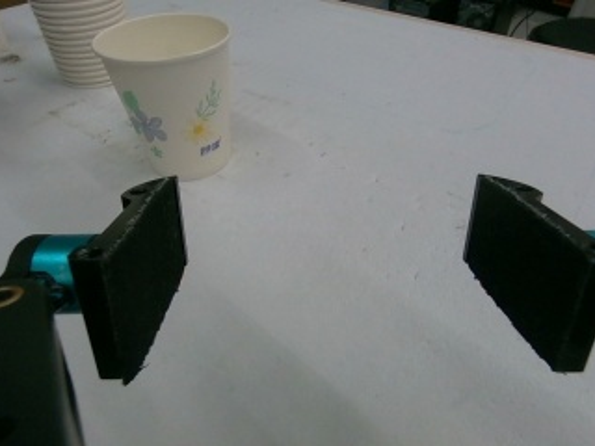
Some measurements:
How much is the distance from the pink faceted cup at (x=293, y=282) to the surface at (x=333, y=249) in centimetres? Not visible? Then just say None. None
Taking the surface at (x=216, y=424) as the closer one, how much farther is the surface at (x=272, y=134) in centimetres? 14.0 cm.
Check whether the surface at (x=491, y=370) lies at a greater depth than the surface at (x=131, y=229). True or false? true
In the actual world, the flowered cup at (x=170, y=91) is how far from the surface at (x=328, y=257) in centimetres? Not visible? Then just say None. About 11.7 cm, straight-line.
